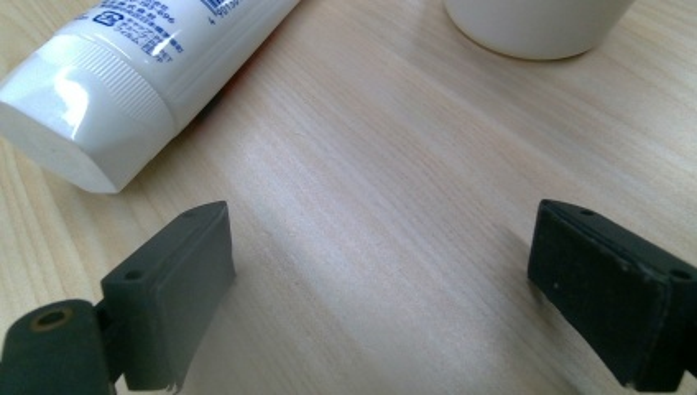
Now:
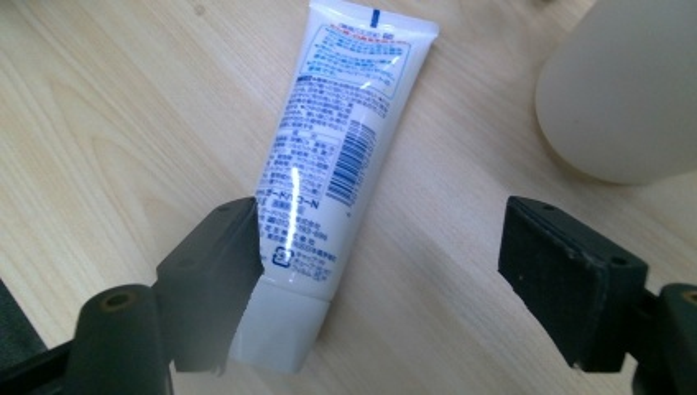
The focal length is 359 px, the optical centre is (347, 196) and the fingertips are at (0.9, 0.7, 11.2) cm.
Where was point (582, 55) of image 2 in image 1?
out of view
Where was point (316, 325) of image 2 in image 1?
[146, 124]
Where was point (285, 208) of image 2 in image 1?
out of view
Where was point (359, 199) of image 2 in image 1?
[232, 22]
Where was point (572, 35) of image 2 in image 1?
out of view
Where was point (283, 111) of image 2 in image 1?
out of view
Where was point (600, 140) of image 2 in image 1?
out of view
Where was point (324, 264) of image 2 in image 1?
[162, 43]
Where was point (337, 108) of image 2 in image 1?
out of view
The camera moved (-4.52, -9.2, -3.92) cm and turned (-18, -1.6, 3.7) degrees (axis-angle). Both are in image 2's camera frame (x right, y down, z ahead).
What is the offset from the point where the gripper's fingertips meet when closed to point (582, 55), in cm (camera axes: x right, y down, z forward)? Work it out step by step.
Match in image 1: out of view, so can't triangulate
Estimated depth ≈ 12.1 cm
Right of the camera = (x - centre x) · depth / focal length = (582 - 347) · 12.1 / 359 = 7.9 cm
Down from the camera = (y - centre y) · depth / focal length = (55 - 196) · 12.1 / 359 = -4.8 cm
Offset = (right, down, depth) - fingertips = (7.9, -4.8, 12.1) - (0.9, 0.7, 11.2) = (7.0, -5.5, 0.9) cm
Between the fingers? no
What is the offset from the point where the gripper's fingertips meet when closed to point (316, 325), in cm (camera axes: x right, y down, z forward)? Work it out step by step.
Match in image 1: (146, 124)
Lens distortion: small
With the camera's turn undone = (146, 124) rotated by (18, 1.6, -3.7) degrees = (128, 12)
Disparity in y = 12 - 325 = -313 px
Pixels from centre = 12 - 196 = -184 px
Depth = (focal length · move down - pixels from centre · move ahead) / disparity = (359 · (-9.2) - (-184) · (-3.92)) / (-313) = (-3302.8 - 721.28) / (-313) = -4024.08 / (-313) = 12.9 cm
Right of the camera = (x - centre x) · depth / focal length = (316 - 347) · 12.9 / 359 = -1.1 cm
Down from the camera = (y - centre y) · depth / focal length = (325 - 196) · 12.9 / 359 = 4.6 cm
Offset = (right, down, depth) - fingertips = (-1.1, 4.6, 12.9) - (0.9, 0.7, 11.2) = (-2.0, 3.9, 1.7) cm
Between the fingers? no
